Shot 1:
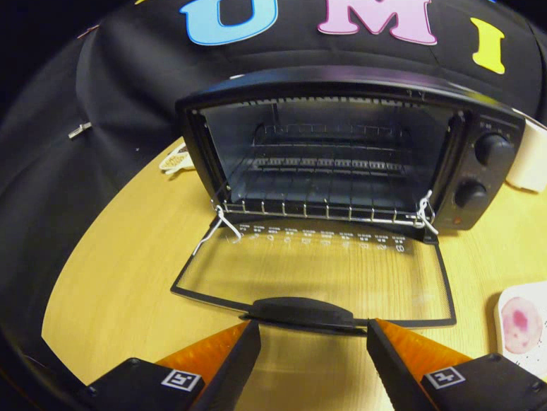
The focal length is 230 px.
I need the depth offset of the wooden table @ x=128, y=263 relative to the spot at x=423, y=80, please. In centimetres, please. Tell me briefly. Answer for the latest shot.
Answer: Approximately 13.2 cm.
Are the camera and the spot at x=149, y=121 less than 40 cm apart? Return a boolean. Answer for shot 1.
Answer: False
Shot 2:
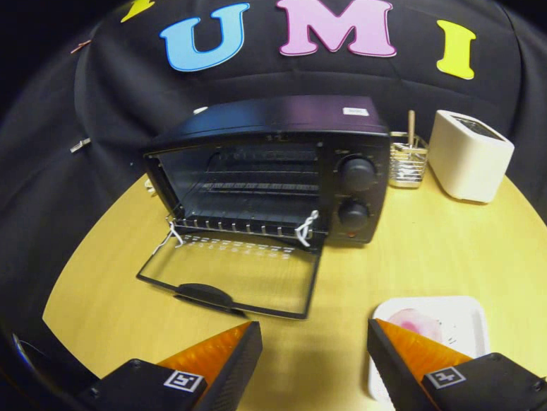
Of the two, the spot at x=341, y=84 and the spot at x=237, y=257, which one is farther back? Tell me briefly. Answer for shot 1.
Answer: The spot at x=237, y=257 sits farther back.
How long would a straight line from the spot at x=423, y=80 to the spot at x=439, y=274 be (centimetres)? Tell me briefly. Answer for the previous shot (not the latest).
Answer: Around 24.5 cm, point to point.
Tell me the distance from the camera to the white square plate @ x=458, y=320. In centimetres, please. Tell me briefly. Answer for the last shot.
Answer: It's about 17.6 cm away.
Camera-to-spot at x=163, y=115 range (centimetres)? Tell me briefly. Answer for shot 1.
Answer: That's 68.4 cm.
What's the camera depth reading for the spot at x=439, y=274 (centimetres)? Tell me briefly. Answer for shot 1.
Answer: 19.1 cm or so.
